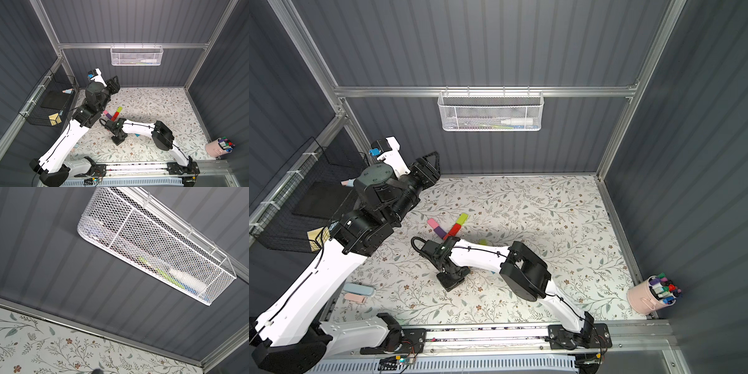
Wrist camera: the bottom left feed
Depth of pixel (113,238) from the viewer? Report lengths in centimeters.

40

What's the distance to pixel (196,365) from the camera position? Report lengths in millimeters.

892

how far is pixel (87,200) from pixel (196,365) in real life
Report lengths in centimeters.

80

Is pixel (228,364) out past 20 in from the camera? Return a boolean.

True

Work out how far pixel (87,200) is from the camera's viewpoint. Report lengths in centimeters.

48

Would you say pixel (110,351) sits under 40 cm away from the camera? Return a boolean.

False

